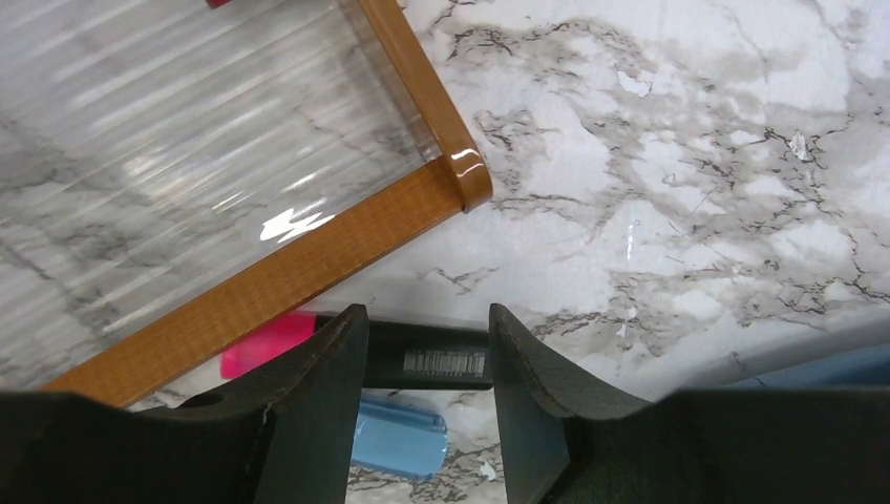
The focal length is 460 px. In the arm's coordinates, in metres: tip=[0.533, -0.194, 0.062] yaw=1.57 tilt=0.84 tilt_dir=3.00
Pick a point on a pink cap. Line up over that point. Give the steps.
Pink cap: at (289, 331)
Spot straight below the gripper: (416, 298)
Offset right in the image ≈ -0.049 m
Offset up in the image ≈ -0.010 m
Image right, in the arm's axes = (cos(yaw), sin(yaw)) = (cos(1.57), sin(1.57)) = (0.001, 1.000)
Image up, in the arm's axes = (-sin(yaw), cos(yaw)) = (-1.000, 0.001)
Move = offset right × image right + offset up × image up = -0.049 × (0.001, 1.000) + (-0.010) × (-1.000, 0.001) = (0.010, -0.049) m
New position = tip + move = (0.533, -0.194) + (0.010, -0.049) = (0.543, -0.243) m
Distance to move = √(0.010² + (-0.049)²) = 0.050 m
Already lined up (within 0.02 m)? 0.050 ≥ 0.02, so no
